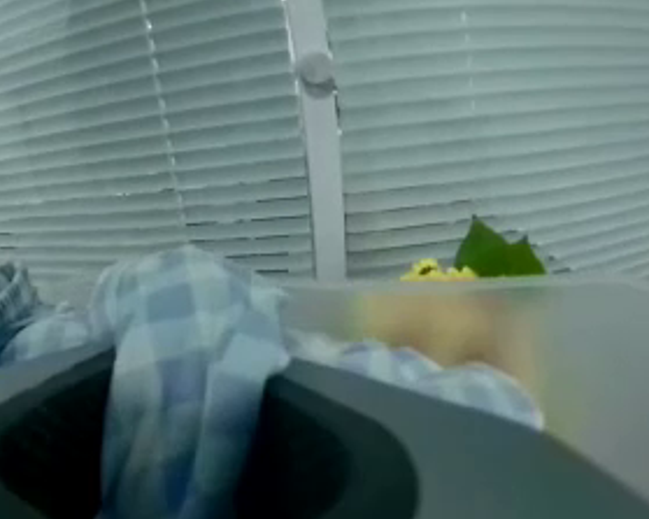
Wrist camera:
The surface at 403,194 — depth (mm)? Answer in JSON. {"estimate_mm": 409}
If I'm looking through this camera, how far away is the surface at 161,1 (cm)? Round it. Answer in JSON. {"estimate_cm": 28}
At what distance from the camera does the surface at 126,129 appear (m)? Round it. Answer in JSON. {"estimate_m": 0.34}
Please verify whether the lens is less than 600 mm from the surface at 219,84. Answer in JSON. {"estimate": true}
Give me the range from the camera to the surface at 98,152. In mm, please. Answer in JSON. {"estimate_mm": 347}
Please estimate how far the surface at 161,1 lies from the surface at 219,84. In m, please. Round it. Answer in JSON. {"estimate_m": 0.12}
